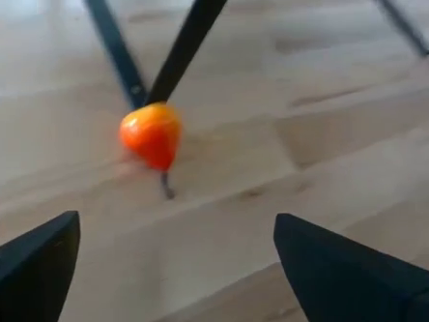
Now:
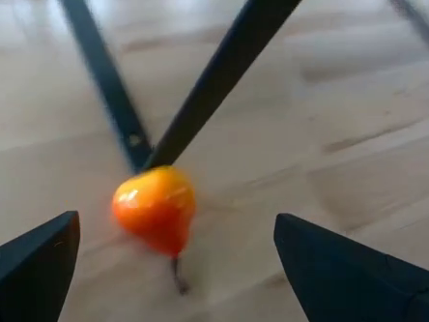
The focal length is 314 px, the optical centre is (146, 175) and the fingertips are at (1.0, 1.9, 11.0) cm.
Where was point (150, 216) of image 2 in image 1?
[146, 138]
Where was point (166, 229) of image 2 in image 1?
[158, 148]
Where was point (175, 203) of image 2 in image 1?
[164, 128]
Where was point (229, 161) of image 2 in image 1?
[210, 109]
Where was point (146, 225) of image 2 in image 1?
[143, 144]
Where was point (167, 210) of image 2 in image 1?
[159, 134]
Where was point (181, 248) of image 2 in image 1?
[169, 166]
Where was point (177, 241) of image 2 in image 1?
[167, 157]
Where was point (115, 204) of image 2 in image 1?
[121, 130]
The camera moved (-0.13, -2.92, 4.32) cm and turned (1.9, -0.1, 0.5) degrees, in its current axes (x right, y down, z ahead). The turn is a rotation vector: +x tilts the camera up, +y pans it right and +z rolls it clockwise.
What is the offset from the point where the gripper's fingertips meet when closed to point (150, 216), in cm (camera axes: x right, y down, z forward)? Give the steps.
Same point in image 1: (146, 138)
Lens distortion: small
With the camera's turn undone = (146, 138) rotated by (-1.9, 0.1, -0.5) degrees = (146, 149)
Parallax in y = 149 - 216 = -67 px
Pixels from centre = 149 - 175 = -26 px
Depth = (focal length * move down - pixels from centre * move ahead) / parallax = (314 * (-2.92) - (-26) * 4.32) / (-67) = (-916.88 - (-112.32)) / (-67) = -804.56 / (-67) = 12.0 cm
Right of the camera = (x - centre x) * depth / focal length = (150 - 146) * 12.0 / 314 = 0.2 cm
Down from the camera = (y - centre y) * depth / focal length = (216 - 175) * 12.0 / 314 = 1.6 cm
Offset = (right, down, depth) - fingertips = (0.2, 1.6, 12.0) - (1.0, 1.9, 11.0) = (-0.8, -0.3, 1.0) cm
Would closing now pinch that exact spot? maybe
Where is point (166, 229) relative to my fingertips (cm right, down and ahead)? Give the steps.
Same point in image 1: (158, 148)
Lens distortion: small
With the camera's turn undone = (158, 148) rotated by (-1.9, 0.1, -0.5) degrees = (158, 158)
Parallax in y = 158 - 229 = -71 px
Pixels from centre = 158 - 175 = -17 px
Depth = (focal length * move down - pixels from centre * move ahead) / parallax = (314 * (-2.92) - (-17) * 4.32) / (-71) = (-916.88 - (-73.44)) / (-71) = -843.44 / (-71) = 11.9 cm
Right of the camera = (x - centre x) * depth / focal length = (166 - 146) * 11.9 / 314 = 0.8 cm
Down from the camera = (y - centre y) * depth / focal length = (229 - 175) * 11.9 / 314 = 2.0 cm
Offset = (right, down, depth) - fingertips = (0.8, 2.0, 11.9) - (1.0, 1.9, 11.0) = (-0.2, 0.1, 0.9) cm
Would closing now pinch that exact spot? maybe
